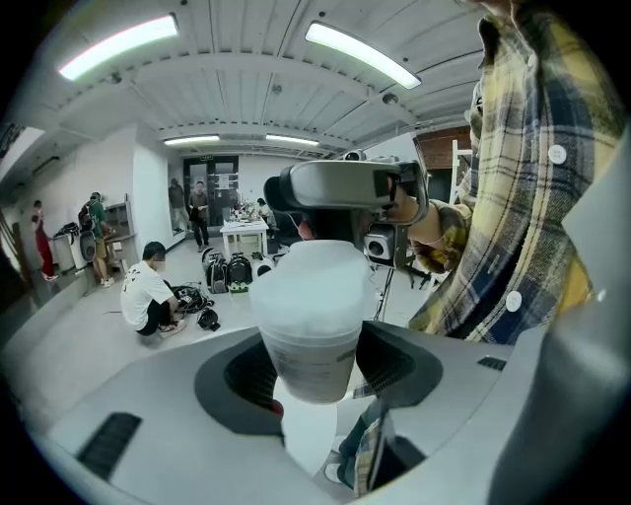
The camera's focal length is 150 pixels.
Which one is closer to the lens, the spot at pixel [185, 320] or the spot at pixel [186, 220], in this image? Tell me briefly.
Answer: The spot at pixel [185, 320] is closer.
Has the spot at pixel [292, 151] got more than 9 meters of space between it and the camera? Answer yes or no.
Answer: no
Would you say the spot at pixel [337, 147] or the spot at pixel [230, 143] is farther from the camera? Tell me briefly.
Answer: The farther one is the spot at pixel [337, 147].
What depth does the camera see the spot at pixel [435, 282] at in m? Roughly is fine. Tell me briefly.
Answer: Estimated at 1.7 meters.
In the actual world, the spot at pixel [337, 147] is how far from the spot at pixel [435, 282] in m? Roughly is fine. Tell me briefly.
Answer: They're about 4.3 meters apart.
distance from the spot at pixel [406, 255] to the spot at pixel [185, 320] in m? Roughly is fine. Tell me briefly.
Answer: My estimate is 1.9 meters.
